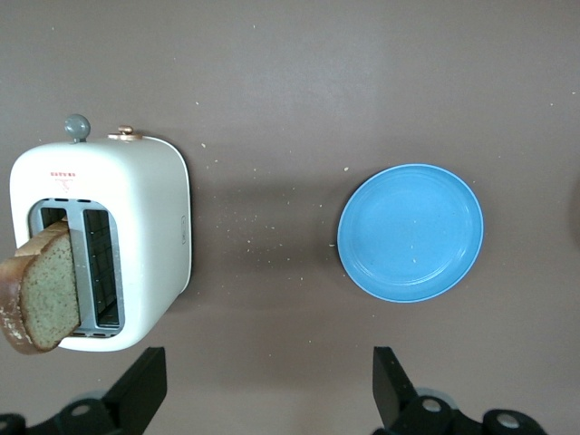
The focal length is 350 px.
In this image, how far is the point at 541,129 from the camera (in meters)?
0.462

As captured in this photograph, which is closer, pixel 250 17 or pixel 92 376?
pixel 250 17

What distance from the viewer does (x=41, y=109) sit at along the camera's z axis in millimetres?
468

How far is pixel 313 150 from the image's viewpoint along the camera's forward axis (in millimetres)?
476

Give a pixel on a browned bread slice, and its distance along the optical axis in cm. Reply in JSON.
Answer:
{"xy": [35, 293], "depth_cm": 30.4}

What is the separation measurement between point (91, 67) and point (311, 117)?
0.965 feet

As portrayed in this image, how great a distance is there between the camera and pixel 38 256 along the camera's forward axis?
30.6cm

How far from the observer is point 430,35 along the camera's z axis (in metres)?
0.437

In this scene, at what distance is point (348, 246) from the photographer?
49.5cm

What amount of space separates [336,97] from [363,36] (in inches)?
3.13

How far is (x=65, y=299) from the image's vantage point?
13.67 inches

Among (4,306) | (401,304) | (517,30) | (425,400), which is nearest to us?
(425,400)

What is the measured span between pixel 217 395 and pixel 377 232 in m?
0.379

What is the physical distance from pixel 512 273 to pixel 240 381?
0.455 m

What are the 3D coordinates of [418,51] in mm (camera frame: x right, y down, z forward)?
(159, -216, 442)

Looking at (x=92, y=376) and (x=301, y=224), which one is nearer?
(x=301, y=224)

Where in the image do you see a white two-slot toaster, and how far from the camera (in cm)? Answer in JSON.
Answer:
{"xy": [99, 244], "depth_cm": 37.3}

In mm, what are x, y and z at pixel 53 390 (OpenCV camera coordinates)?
(-403, 284, 587)

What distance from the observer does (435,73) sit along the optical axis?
44.8 cm
